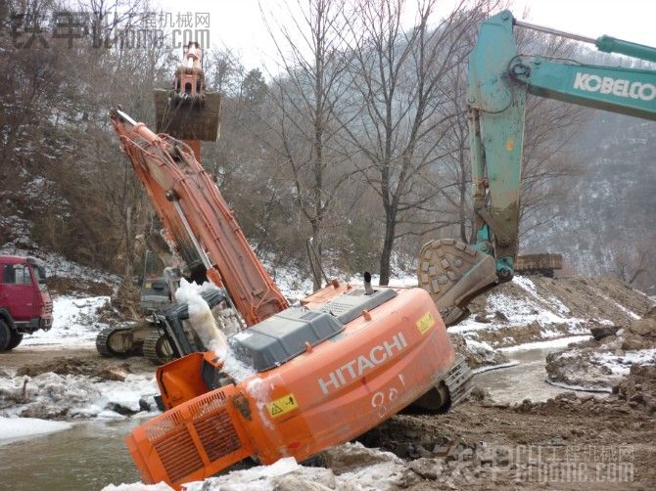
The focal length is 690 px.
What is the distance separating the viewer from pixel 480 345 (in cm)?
1466

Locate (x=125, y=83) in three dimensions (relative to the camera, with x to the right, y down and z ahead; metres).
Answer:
(-6.31, -5.06, 21.41)

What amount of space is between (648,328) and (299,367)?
9.47 metres

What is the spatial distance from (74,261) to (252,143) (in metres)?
8.61

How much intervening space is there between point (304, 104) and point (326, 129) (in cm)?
91

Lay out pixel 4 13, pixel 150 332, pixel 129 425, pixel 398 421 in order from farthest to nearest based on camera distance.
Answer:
pixel 4 13 > pixel 150 332 > pixel 129 425 > pixel 398 421

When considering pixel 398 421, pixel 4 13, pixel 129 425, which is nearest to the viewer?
pixel 398 421

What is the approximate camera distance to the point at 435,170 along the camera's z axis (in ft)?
78.3

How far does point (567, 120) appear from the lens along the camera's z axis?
27062 mm

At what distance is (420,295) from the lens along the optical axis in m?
5.89

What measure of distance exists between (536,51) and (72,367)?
677 inches

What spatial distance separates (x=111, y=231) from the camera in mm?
27875

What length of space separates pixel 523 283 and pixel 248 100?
13.4 m

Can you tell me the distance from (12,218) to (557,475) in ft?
86.5

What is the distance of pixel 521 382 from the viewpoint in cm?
1181

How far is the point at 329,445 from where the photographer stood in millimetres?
4949

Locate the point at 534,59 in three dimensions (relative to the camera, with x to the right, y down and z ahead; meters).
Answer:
(2.26, -2.05, 7.54)

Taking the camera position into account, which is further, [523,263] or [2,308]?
[523,263]

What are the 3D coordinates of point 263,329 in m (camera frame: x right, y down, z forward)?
(-0.51, 0.67, 5.46)

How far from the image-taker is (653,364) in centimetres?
982

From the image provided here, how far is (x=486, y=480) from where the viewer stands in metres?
4.73

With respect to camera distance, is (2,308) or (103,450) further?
(2,308)

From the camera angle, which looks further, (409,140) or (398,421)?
(409,140)
